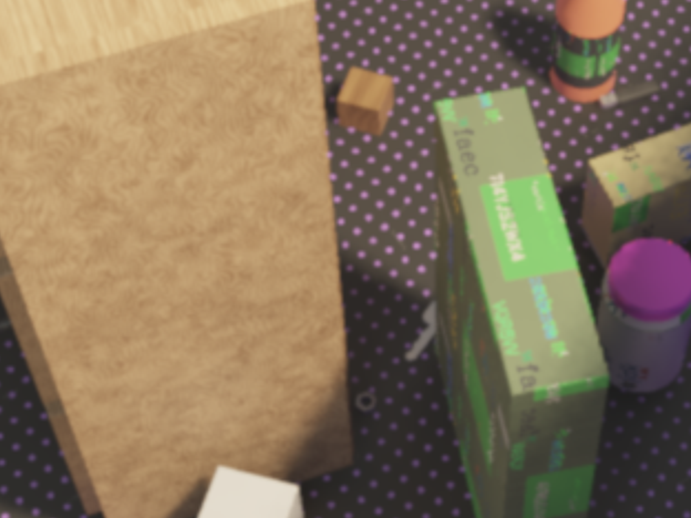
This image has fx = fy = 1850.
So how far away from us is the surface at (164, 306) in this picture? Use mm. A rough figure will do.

1037 millimetres.

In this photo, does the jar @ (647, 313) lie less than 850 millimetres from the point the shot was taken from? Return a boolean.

False

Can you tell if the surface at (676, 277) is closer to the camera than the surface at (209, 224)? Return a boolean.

False

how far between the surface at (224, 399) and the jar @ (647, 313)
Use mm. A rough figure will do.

282 millimetres.

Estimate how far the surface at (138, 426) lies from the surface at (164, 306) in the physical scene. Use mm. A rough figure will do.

126 millimetres.

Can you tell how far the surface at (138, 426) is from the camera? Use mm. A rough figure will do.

1135 millimetres.

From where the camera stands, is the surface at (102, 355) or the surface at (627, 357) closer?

The surface at (102, 355).

